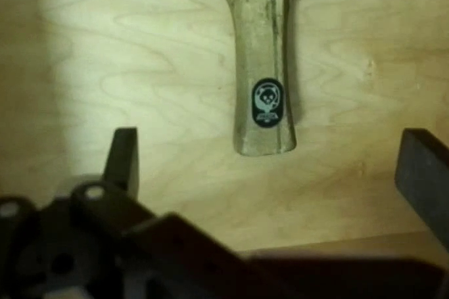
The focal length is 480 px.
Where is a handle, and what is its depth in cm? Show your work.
Pixel: (265, 132)
Endpoints: (236, 52), (285, 50)
Size in the image = √((285 - 236)² + (52 - 50)²) = 49 px
True size ≈ 2.4 cm
Depth = focal length × true size / size in the image = 480 × 2.4 / 49 = 23.5 cm
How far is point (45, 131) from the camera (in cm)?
26.1
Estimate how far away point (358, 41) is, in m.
0.26
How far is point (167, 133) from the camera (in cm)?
26.6
